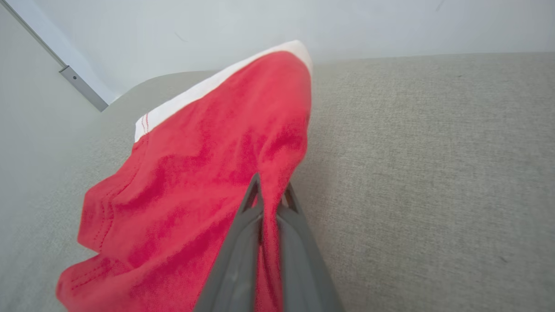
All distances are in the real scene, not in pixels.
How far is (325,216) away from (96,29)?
2.878 ft

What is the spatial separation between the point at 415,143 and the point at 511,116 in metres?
0.06

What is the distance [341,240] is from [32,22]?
1.03 m

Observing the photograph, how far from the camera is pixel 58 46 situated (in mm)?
715

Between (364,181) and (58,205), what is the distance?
1.105ft

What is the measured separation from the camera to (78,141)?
1.186 ft

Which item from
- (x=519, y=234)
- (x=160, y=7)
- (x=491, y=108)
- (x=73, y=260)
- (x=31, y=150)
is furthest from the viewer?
(x=31, y=150)

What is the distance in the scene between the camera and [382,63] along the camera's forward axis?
0.23 meters

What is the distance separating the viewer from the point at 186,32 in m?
0.54

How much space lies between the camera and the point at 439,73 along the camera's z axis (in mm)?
188

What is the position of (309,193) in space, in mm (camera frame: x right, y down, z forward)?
(21, 25, 147)

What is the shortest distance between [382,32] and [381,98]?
249 millimetres

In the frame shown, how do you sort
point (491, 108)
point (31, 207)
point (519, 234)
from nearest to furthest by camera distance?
point (519, 234) < point (491, 108) < point (31, 207)

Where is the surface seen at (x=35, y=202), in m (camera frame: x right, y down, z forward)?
(-0.326, 0.062, 0.287)

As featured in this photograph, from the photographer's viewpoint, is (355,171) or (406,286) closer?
(406,286)

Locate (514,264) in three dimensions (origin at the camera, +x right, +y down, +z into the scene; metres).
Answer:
(0.102, 0.047, 0.090)

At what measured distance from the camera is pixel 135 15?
0.57 meters

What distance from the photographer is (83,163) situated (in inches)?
11.74

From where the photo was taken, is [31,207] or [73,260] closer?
[73,260]

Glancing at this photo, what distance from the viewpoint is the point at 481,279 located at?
9.0 centimetres

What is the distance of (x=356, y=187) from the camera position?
0.453 ft

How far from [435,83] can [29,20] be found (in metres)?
1.03
